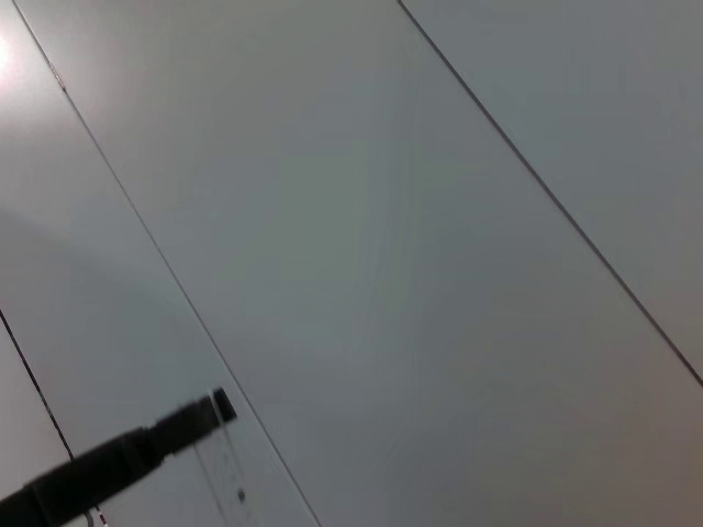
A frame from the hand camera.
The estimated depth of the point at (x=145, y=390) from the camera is 33.2 in.
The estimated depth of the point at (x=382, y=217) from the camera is 23.3 in.
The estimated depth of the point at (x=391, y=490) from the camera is 24.8 in.
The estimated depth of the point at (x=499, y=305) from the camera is 21.3 in.
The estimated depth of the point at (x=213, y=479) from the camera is 31.0 in.
